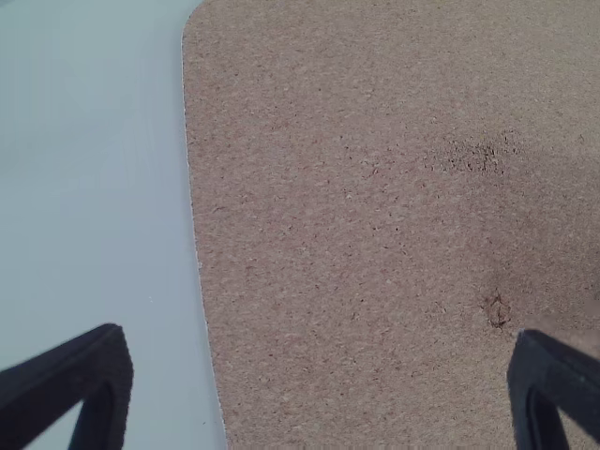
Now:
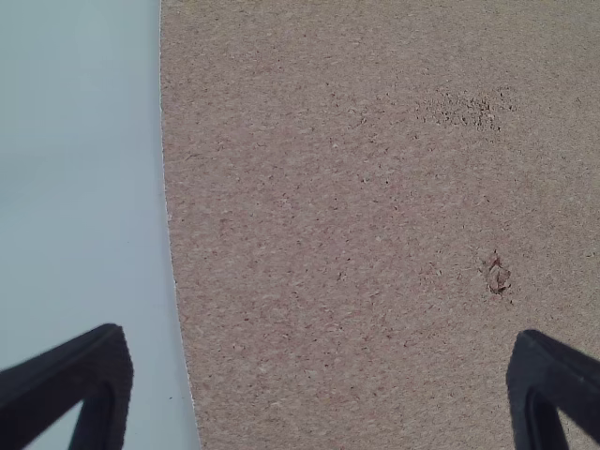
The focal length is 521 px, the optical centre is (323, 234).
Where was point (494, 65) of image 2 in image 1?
[499, 108]
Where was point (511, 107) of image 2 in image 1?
[514, 150]
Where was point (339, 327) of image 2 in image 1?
[353, 361]
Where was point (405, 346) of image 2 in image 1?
[412, 376]
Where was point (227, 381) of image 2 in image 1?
[254, 408]
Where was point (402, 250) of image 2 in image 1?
[410, 291]
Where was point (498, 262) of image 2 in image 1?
[499, 298]
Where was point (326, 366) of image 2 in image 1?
[342, 394]
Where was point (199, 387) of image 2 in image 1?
[229, 414]
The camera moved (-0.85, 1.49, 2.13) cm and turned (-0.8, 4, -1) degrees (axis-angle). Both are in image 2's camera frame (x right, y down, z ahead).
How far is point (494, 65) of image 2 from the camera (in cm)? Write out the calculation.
Match in image 1: (499, 108)
Lens distortion: too large to triangulate
Depth ≈ 21.4 cm
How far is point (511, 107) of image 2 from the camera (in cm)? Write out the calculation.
Match in image 1: (514, 150)
Lens distortion: too large to triangulate
Depth ≈ 21.0 cm
